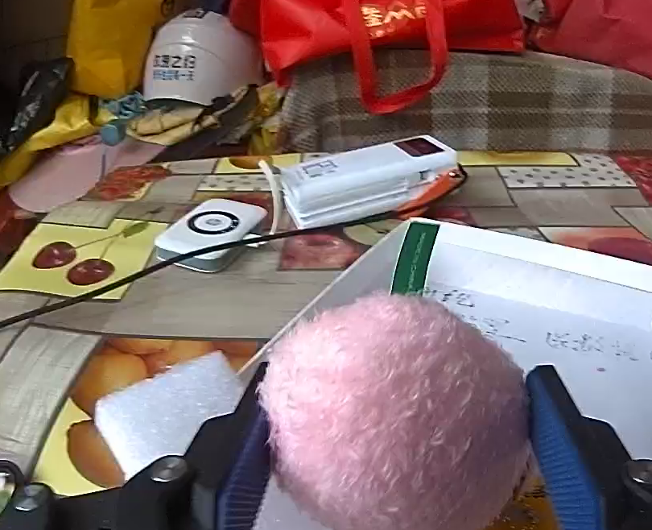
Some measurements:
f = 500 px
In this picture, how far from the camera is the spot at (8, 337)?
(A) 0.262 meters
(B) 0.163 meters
A
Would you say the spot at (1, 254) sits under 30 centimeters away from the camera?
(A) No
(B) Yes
A
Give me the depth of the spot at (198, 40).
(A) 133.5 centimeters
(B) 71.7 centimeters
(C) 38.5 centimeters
B
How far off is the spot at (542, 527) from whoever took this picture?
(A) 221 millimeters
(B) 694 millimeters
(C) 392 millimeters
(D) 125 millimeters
D
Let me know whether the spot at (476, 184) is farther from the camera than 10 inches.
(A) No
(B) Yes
B
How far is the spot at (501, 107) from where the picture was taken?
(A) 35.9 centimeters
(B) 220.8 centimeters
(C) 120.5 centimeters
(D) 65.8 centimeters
D
